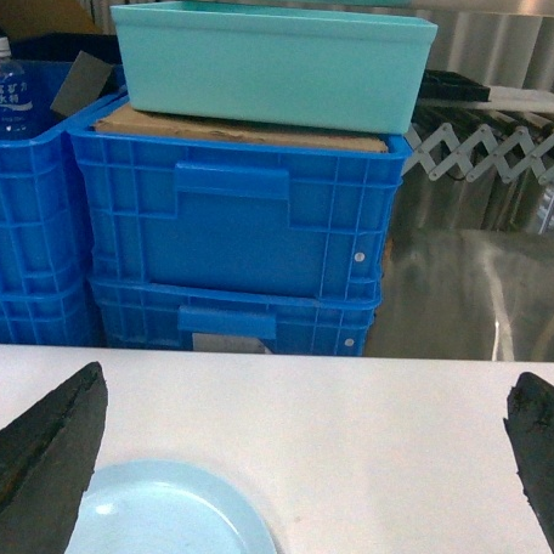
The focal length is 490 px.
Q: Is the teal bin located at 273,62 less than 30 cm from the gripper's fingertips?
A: no
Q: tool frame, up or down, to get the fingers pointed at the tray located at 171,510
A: down
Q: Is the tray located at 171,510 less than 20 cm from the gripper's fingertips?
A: no
